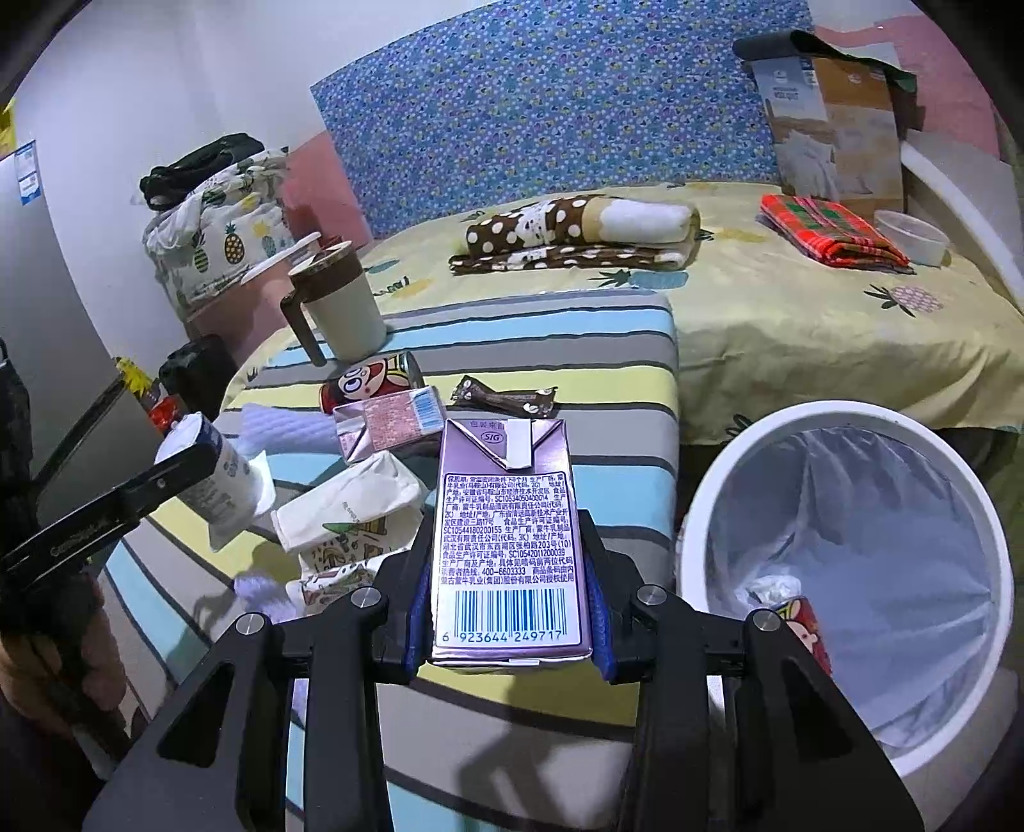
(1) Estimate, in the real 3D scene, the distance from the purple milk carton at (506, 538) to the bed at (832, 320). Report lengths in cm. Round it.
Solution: 57 cm.
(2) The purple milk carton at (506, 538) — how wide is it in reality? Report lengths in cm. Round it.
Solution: 4 cm.
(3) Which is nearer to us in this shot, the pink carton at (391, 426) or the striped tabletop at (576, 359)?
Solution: The pink carton.
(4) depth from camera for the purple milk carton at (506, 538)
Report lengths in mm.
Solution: 96 mm.
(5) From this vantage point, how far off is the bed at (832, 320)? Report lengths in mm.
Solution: 387 mm.
